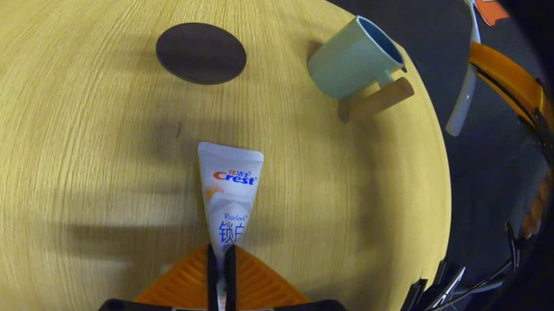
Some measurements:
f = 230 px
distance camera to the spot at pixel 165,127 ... 148 mm
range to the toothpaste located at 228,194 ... 141 mm
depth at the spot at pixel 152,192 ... 131 mm
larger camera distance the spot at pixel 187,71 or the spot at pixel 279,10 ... The spot at pixel 279,10
